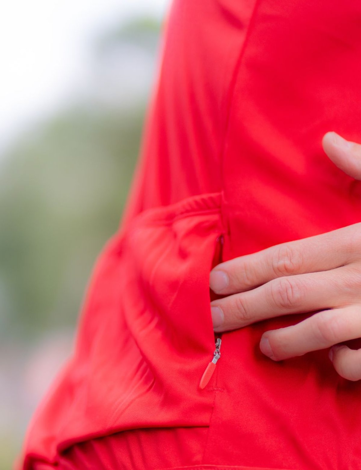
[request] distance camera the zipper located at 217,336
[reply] Roughly 339 millimeters.
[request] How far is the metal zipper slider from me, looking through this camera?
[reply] About 321 millimeters.
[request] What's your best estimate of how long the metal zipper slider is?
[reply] It comes to about 26 millimeters.
